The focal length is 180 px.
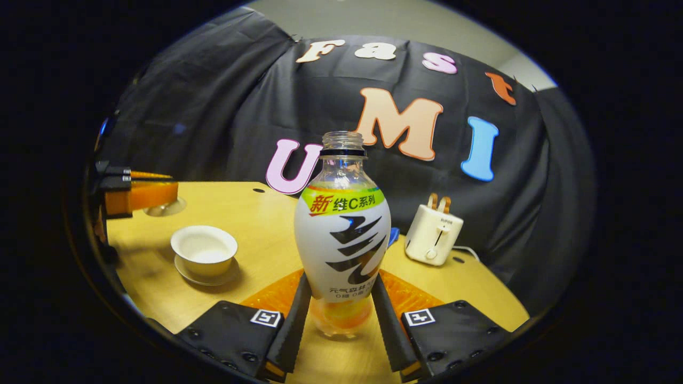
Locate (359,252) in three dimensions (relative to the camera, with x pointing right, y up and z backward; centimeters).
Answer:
(0.9, -3.4, -8.6)

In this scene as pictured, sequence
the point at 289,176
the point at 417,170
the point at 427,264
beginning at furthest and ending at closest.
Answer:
the point at 289,176 → the point at 417,170 → the point at 427,264

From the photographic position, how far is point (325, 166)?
0.337ft

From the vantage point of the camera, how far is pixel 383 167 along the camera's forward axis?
2.403 feet

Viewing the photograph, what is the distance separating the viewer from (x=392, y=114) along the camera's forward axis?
686 mm

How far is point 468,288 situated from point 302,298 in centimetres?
45.7

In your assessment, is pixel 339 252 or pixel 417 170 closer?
pixel 339 252

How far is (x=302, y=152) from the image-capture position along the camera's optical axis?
80.6 cm

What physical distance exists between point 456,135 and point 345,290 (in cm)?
78.9

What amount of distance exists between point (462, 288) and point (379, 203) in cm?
43.9

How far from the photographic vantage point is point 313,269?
3.84 inches

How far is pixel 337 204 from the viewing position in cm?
8.4

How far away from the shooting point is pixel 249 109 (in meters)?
0.746

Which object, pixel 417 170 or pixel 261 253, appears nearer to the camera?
pixel 261 253

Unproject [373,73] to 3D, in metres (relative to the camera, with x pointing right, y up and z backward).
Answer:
(0.166, 0.744, -0.675)

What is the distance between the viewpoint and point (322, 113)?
76.7 cm

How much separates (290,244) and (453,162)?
704mm

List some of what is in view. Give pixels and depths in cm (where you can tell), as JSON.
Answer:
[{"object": "white porcelain teacup", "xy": [204, 248]}, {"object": "counter", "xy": [256, 213], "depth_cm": 54.0}]
